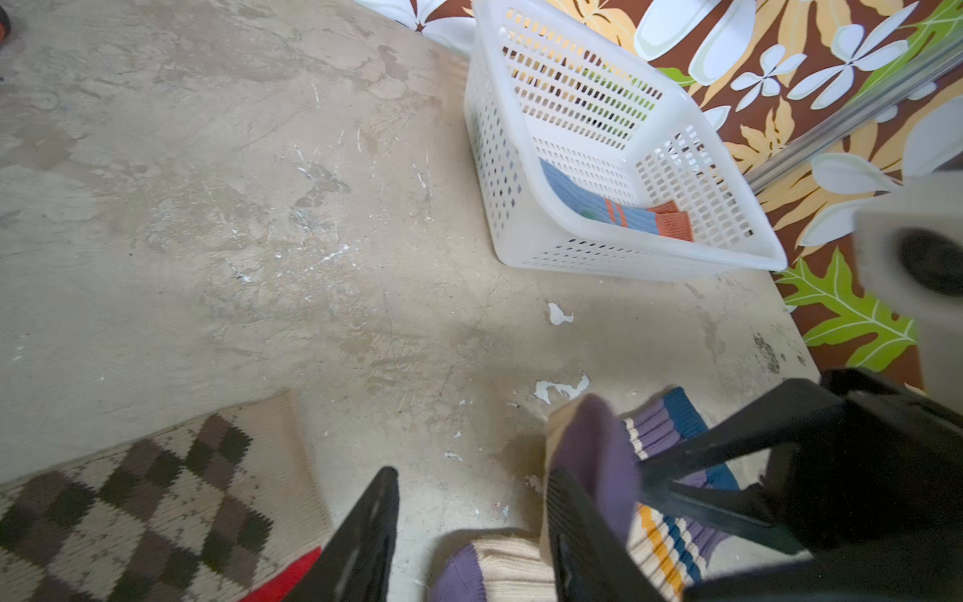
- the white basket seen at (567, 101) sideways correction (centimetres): right: 11
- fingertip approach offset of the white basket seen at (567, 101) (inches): 16
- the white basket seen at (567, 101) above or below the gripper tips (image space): above
